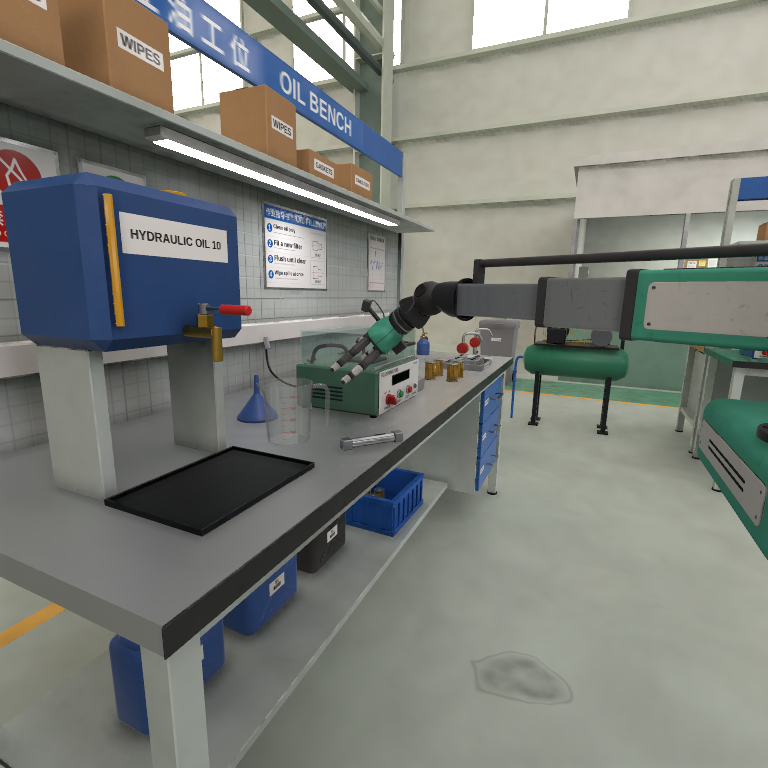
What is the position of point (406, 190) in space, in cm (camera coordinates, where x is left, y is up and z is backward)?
(-54.1, 465.6, -1069.8)

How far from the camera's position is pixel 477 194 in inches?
395.23

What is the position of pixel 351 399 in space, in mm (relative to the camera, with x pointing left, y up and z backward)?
(95, -45, -1301)

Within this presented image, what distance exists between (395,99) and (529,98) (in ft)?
10.108

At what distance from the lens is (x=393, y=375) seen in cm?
134.9

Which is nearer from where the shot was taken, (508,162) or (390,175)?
(508,162)

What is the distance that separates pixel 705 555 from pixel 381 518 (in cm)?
161.3

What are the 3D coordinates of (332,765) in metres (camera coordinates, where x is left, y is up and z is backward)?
(0.134, -0.993, -1.158)

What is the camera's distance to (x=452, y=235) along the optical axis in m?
10.430

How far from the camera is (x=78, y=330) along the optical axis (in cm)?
67.5

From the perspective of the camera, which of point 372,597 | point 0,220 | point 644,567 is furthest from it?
point 644,567

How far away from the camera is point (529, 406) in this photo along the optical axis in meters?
4.950

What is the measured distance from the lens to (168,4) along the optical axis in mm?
1188

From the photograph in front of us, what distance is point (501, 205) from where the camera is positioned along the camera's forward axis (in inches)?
388.54

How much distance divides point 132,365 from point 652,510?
2744 millimetres

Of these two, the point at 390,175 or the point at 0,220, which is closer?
the point at 0,220

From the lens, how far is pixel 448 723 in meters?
1.277

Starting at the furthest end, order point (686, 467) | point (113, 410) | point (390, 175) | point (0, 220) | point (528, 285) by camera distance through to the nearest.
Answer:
point (390, 175) > point (686, 467) > point (113, 410) > point (0, 220) > point (528, 285)

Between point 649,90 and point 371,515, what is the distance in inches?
406.32

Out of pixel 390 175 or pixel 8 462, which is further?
pixel 390 175

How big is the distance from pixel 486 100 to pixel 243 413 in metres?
10.762

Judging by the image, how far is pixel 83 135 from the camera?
3.422ft

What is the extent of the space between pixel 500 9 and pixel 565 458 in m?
10.164
